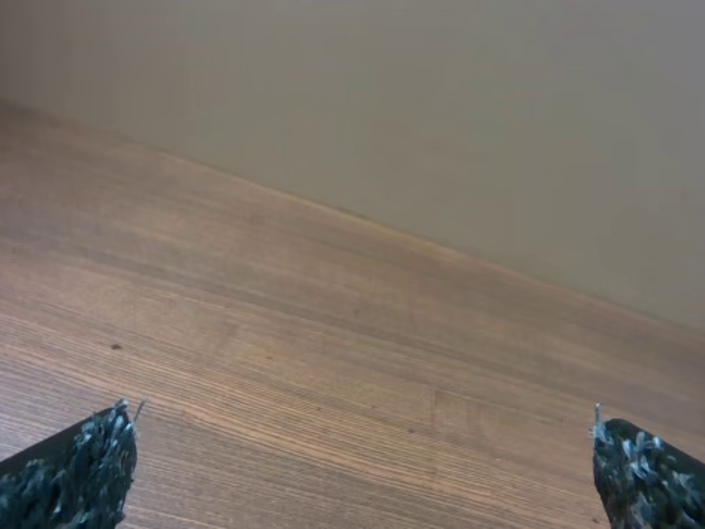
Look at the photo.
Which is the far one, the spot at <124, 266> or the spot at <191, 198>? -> spot at <191, 198>
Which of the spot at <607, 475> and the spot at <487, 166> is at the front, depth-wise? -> spot at <607, 475>
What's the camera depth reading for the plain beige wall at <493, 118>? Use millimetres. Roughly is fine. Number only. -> 554
